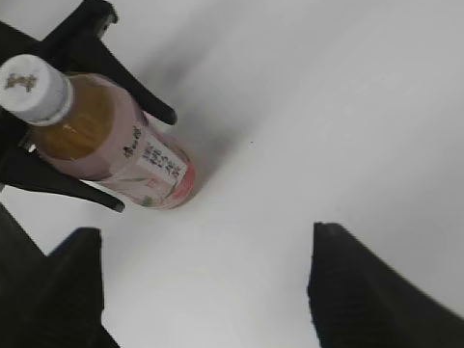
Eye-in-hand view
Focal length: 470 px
quick check: the bottle at <118, 147> left or right of the tool tip
Left.

Tool tip moves 30 centimeters along its heading. Still short of the bottle at <118, 147> afterwards?
No.

